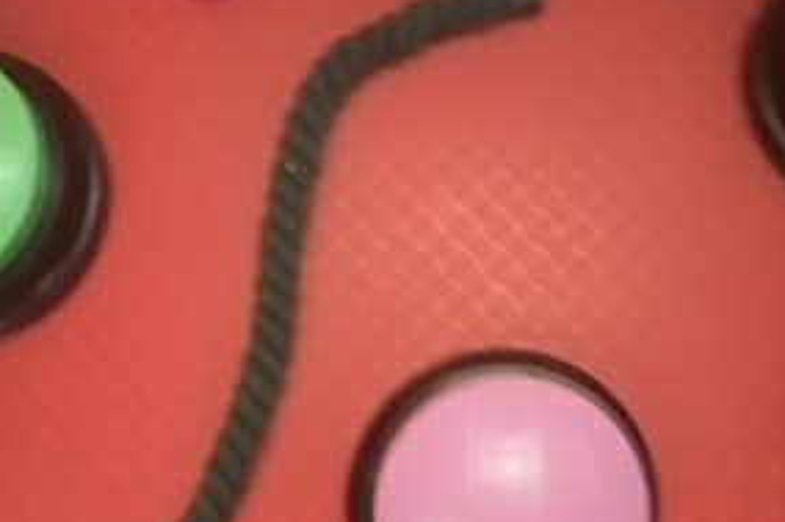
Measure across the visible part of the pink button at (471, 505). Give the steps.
Physical size ≈ 8.0 cm
Edges: (352, 505), (656, 505)
Size in the image = 656 - 352 = 304 px
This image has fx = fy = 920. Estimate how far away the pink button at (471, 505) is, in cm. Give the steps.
Depth = focal length * physical size / size in the image = 920 * 8.0 / 304 = 24.2 cm
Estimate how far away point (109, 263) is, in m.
0.270
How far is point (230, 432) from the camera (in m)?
0.260
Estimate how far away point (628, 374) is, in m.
0.270
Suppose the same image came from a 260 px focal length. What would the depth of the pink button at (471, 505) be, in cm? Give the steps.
Depth = focal length * physical size / size in the image = 260 * 8.0 / 304 = 6.8 cm
